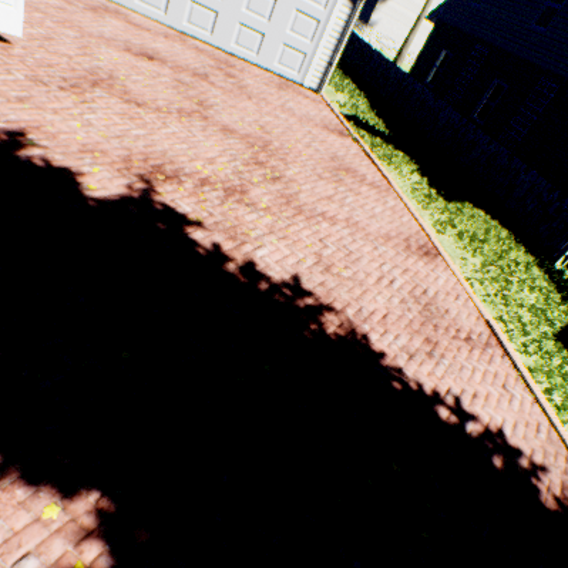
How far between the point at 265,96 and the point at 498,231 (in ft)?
23.5

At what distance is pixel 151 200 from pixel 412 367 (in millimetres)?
4308

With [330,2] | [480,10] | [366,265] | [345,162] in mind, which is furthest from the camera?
[480,10]

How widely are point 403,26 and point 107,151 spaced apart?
51544 millimetres

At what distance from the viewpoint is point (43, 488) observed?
10.3 feet

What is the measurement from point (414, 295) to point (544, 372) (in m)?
2.63

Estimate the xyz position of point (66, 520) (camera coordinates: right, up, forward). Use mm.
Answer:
(-1594, -1733, 3054)

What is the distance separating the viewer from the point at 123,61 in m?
10.4

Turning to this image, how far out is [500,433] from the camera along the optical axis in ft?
19.9

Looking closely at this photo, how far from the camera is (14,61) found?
7961mm

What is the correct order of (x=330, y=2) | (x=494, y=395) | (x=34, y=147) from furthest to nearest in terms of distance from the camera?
(x=330, y=2)
(x=494, y=395)
(x=34, y=147)

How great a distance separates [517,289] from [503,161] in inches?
247

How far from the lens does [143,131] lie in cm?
805

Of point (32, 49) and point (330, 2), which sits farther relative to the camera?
point (330, 2)

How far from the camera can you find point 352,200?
32.5 ft

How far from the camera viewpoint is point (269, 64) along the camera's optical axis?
51.3 feet

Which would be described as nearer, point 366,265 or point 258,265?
point 258,265

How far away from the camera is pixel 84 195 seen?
19.4 feet

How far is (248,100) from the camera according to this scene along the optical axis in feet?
40.2

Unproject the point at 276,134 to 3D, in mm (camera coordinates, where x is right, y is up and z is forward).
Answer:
(-187, 3322, 11052)

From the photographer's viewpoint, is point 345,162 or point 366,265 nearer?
point 366,265

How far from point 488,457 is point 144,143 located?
6937 millimetres

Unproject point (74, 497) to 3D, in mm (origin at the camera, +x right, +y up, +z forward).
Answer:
(-1587, -1624, 3190)
